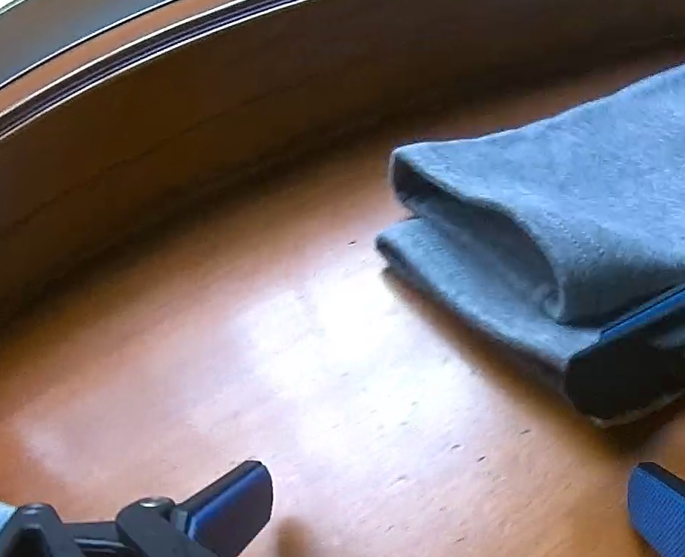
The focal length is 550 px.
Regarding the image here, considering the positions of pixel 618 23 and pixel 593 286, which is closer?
pixel 593 286

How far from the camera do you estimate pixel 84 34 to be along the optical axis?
314 mm

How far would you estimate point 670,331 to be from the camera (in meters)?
0.10

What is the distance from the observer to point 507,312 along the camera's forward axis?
167 mm

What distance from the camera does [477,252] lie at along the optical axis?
0.605 ft

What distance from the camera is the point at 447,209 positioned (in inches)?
7.56

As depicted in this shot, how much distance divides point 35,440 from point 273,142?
0.593 ft

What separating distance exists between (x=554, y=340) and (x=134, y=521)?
0.12m

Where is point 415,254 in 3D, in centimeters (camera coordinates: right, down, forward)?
(2.5, -0.8, 18.8)

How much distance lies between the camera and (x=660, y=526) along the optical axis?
0.317ft

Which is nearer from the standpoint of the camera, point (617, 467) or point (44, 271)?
point (617, 467)

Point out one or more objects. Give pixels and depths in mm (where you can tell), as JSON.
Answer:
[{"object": "folded grey fleece garment", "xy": [681, 162], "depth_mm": 194}, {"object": "orange-brown wooden table", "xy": [304, 348]}]

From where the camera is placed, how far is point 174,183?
0.27m

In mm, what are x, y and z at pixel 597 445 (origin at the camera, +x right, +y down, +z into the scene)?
(71, 47, 140)

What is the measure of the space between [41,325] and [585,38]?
36.8 cm

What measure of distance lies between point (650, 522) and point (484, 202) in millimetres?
108

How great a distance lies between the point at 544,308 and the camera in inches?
6.47

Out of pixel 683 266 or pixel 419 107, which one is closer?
pixel 683 266
